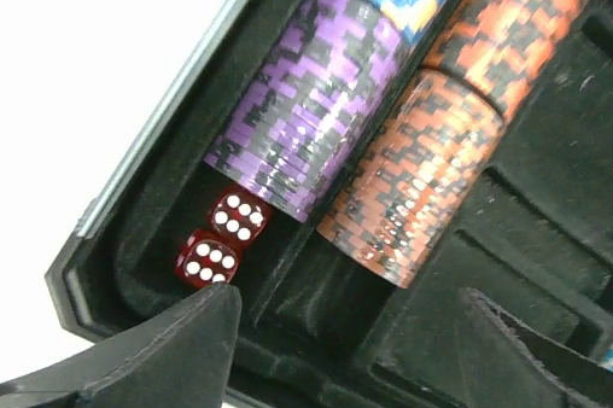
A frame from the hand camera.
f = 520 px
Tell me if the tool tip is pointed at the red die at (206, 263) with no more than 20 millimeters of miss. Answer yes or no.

no

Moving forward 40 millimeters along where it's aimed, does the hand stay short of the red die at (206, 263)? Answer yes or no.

no

